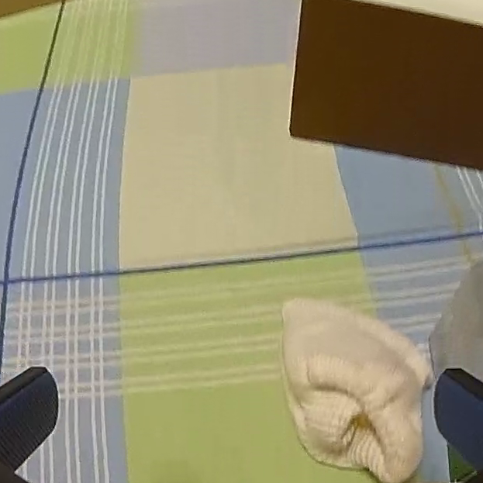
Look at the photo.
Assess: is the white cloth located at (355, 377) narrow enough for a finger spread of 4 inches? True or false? true
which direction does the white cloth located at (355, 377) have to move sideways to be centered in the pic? left
